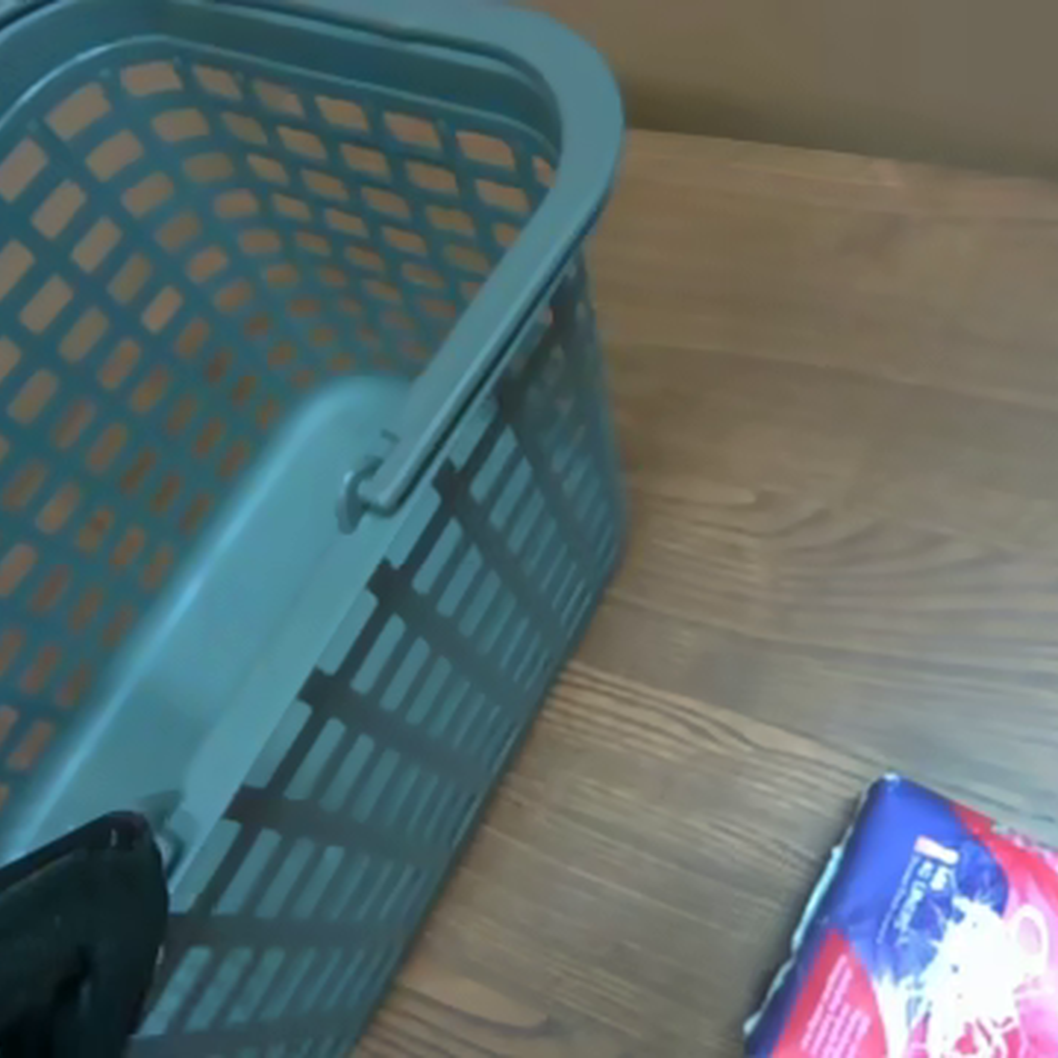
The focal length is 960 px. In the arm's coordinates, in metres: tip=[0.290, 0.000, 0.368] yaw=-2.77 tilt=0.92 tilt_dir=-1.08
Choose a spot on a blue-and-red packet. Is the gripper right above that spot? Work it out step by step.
Blue-and-red packet: at (962, 941)
Spot straight below the gripper: (764, 968)
Error right in the picture ≈ 0.078 m
Error up in the picture ≈ 0.008 m
Picture right, in the arm's axes = (cos(yaw), sin(yaw)) = (cos(-2.77), sin(-2.77)) = (-0.932, -0.363)
Picture up, in the arm's axes = (-sin(yaw), cos(yaw)) = (0.363, -0.932)
Move = error right × picture right + error up × picture up = 0.078 × (-0.932, -0.363) + 0.008 × (0.363, -0.932) = (-0.070, -0.036) m
Goal = tip + move = (0.290, 0.000) + (-0.070, -0.036) = (0.220, -0.036) m
Length of the move = √((-0.070)² + (-0.036)²) = 0.079 m
Lined up (within 0.02 m)? 0.079 ≥ 0.02, so no
